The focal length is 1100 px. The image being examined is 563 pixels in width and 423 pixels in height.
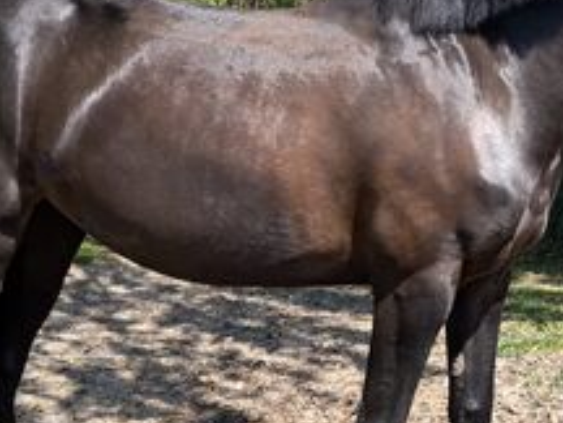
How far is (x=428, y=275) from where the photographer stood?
2.87m

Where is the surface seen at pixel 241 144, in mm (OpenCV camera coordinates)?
(-103, -179, 3026)

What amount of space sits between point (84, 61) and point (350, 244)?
939 mm

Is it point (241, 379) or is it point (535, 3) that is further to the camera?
point (241, 379)

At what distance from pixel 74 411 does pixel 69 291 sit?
2.52 metres

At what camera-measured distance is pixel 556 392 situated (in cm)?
501

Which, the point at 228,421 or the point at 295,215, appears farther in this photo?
the point at 228,421

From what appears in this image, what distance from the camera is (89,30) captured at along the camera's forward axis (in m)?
3.33

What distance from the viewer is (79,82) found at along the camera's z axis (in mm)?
3256

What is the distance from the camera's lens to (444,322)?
307 cm

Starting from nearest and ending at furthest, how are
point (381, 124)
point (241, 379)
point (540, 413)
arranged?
1. point (381, 124)
2. point (540, 413)
3. point (241, 379)

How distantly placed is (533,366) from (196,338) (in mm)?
2034

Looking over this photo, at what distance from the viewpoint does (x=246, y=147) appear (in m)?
3.02

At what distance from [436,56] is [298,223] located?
589mm

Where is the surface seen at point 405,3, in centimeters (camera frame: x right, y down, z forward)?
(35, -58, 308)

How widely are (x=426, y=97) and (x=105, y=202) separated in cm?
96

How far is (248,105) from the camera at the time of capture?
3.04m

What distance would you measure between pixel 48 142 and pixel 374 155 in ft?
3.18

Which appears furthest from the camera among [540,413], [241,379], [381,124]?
[241,379]

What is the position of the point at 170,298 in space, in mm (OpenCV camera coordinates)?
(-711, 577, 7516)

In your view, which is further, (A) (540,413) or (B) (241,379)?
(B) (241,379)

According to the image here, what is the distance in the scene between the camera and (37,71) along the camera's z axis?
3.31 meters

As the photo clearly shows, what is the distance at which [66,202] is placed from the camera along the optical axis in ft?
10.9
